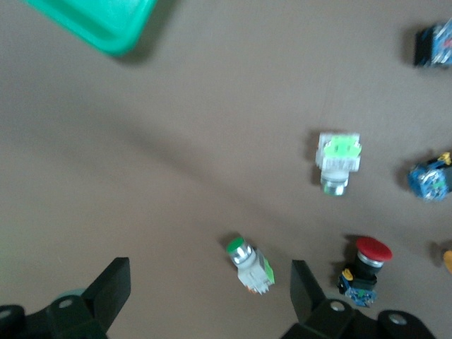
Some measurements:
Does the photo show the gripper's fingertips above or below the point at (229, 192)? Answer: The gripper's fingertips appear below the point at (229, 192) in the photo.
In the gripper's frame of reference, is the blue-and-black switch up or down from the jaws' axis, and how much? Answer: You need 16.5 cm up.
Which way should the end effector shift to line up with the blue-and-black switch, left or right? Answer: Right!
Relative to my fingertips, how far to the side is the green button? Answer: 3.5 cm to the right, roughly.
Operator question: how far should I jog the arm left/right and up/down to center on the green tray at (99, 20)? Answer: That's 11.8 cm to the left and 20.3 cm up.
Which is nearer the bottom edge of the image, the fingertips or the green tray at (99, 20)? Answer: The fingertips are nearer the bottom of the image than the green tray at (99, 20).
